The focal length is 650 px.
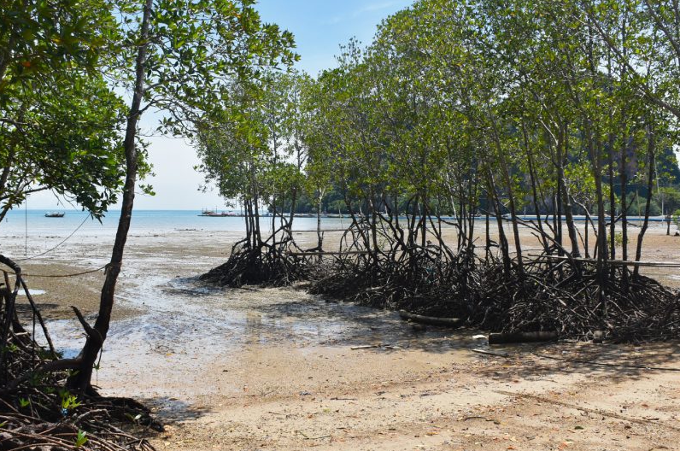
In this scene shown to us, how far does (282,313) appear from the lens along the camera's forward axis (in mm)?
14435

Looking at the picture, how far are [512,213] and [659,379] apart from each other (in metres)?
5.40

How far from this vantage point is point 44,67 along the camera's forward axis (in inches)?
143

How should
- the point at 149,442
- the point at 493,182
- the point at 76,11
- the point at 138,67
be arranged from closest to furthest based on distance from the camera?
the point at 76,11 → the point at 149,442 → the point at 138,67 → the point at 493,182

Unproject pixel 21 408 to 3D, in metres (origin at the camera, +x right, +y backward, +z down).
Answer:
(-2.42, -4.92, 1.40)

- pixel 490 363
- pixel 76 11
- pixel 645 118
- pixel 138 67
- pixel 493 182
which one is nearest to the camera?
pixel 76 11

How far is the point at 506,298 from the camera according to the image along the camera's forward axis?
11715 millimetres

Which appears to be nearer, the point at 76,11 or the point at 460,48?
the point at 76,11

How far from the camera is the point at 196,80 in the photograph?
20.0 ft

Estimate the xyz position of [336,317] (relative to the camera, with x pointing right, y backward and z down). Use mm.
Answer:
(-82, -13804, 1945)

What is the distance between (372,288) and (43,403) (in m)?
11.2

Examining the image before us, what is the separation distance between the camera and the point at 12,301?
5.62m

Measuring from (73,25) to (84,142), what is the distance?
1.99 metres

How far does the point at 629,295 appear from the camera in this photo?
11.2 metres

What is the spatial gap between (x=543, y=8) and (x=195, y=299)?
10.7 meters

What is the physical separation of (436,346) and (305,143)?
37.6 ft

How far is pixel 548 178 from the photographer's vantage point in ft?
46.3

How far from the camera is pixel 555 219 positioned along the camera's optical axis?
43.3 ft

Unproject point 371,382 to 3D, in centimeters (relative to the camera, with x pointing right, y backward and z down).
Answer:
(38, -804, 193)

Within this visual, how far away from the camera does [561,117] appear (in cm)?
1157

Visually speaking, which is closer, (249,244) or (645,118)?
(645,118)

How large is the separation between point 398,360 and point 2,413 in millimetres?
5761

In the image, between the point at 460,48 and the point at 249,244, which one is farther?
the point at 249,244
